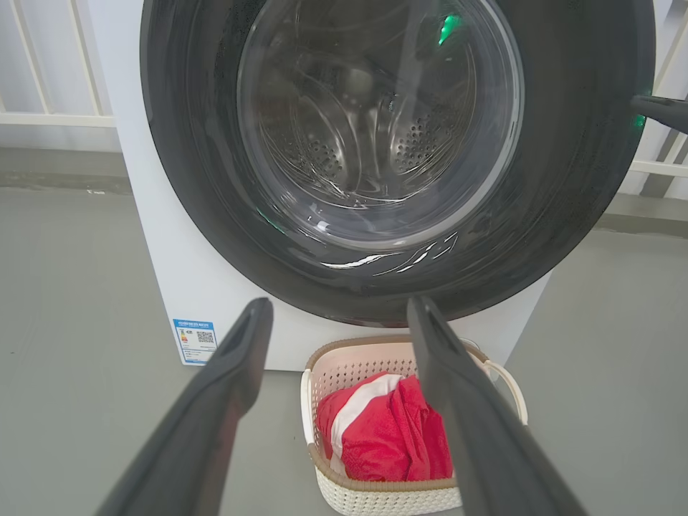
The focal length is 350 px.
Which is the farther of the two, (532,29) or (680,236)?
(680,236)

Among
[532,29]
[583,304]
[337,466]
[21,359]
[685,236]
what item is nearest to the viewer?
[532,29]

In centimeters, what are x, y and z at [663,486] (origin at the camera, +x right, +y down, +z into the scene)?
(48.9, 35.0, 51.8)

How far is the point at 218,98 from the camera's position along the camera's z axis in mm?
376

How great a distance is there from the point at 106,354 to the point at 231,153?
0.517 m

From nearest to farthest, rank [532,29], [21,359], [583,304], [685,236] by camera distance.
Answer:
1. [532,29]
2. [21,359]
3. [583,304]
4. [685,236]

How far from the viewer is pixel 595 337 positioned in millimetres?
797

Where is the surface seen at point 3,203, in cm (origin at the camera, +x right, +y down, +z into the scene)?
(-113.6, -18.0, 110.6)

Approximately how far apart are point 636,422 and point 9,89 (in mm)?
1800

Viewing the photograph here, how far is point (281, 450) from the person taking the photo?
1.758ft

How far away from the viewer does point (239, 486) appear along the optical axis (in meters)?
0.489

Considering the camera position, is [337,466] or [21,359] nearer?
[337,466]

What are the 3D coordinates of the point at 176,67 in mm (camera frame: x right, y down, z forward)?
(-166, -190, 337)

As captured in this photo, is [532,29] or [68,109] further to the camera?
[68,109]

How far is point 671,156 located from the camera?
1.292 m

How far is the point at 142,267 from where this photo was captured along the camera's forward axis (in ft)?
2.936

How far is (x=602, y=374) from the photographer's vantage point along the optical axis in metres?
0.706

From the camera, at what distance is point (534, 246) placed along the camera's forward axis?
395 millimetres

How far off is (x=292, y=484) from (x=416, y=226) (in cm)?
40.2

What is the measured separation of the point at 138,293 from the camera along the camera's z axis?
81.7 centimetres

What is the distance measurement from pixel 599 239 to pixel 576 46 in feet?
3.736

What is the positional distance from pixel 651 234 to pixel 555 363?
957 mm

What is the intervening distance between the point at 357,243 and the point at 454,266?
12.9cm
